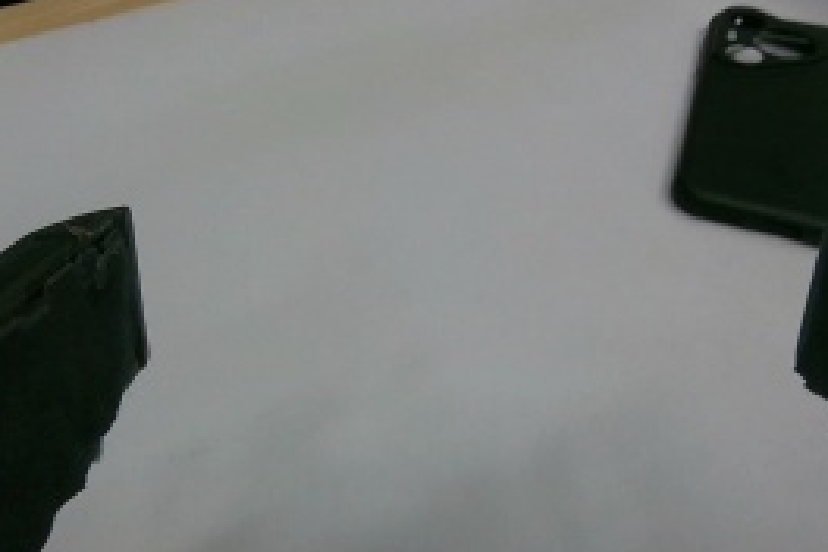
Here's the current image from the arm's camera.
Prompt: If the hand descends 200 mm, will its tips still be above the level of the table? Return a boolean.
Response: false

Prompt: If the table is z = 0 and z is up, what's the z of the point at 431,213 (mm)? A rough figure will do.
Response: approximately 0 mm

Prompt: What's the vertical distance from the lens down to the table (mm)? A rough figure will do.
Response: approximately 184 mm

